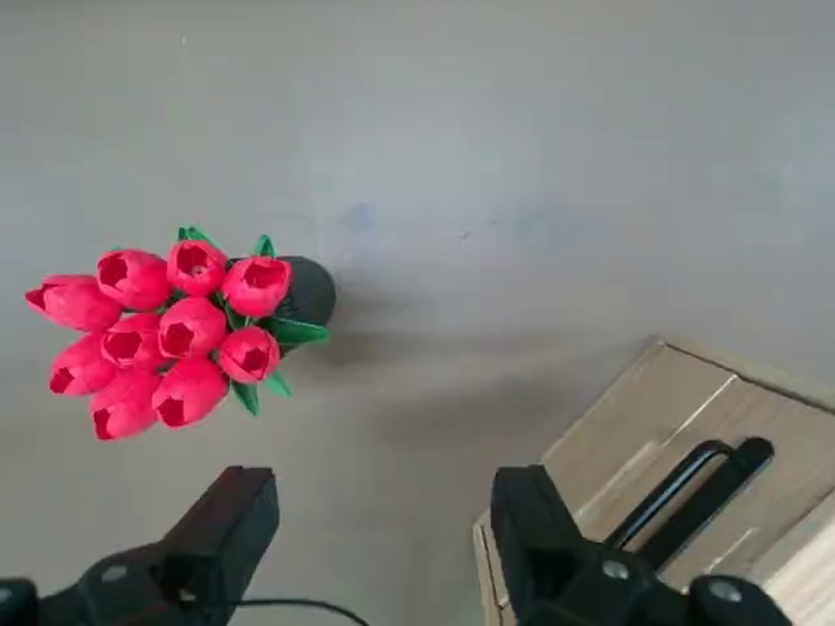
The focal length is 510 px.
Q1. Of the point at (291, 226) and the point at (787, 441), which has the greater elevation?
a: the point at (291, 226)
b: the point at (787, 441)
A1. b

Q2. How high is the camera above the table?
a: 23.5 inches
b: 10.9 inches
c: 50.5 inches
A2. a

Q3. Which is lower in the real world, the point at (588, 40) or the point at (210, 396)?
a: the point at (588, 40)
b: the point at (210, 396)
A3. a

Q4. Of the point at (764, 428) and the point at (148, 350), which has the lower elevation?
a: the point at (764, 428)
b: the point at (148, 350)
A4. a

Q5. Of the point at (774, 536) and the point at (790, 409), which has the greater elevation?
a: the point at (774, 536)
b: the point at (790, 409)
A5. a

